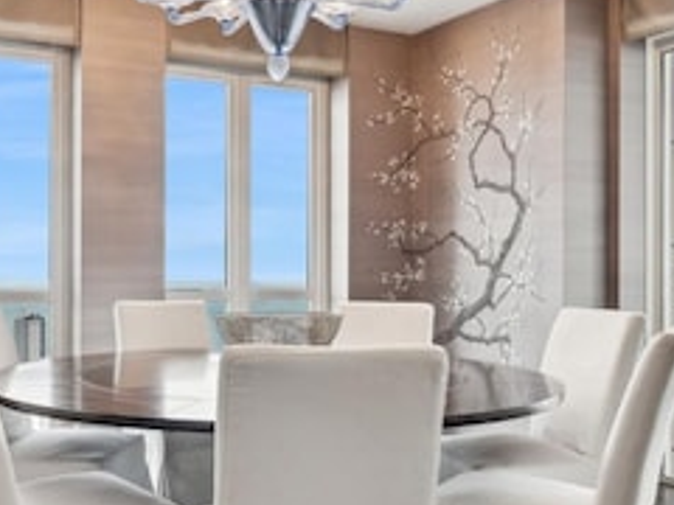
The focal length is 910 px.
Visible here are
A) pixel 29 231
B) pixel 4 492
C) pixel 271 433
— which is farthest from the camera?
pixel 29 231

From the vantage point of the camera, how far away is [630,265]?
4.89 metres

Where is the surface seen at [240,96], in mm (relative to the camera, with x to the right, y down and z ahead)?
(-604, -940, 5508)

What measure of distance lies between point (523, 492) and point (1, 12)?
3520 millimetres

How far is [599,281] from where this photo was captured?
4.90m

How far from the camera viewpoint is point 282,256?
5.65m

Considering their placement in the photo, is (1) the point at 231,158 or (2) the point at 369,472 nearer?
(2) the point at 369,472

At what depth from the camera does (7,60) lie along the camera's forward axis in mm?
4740

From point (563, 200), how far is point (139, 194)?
222 cm

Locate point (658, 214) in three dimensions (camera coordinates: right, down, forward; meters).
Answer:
(1.64, -0.19, 4.94)

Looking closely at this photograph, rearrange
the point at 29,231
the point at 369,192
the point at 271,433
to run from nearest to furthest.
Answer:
1. the point at 271,433
2. the point at 29,231
3. the point at 369,192

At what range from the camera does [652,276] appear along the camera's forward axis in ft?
16.2

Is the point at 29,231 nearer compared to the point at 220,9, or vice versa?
the point at 220,9

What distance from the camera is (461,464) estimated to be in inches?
119

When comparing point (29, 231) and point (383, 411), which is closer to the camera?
point (383, 411)

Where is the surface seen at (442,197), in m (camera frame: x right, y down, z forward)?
(0.62, -0.33, 5.63)

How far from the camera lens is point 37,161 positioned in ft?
15.8

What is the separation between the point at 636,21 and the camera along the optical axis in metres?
4.85

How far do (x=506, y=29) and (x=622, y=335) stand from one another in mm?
2510

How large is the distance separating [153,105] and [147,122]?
0.10 metres

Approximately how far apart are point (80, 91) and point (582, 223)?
2702 millimetres

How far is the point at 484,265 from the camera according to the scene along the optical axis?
532 cm

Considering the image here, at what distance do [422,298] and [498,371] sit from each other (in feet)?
8.78
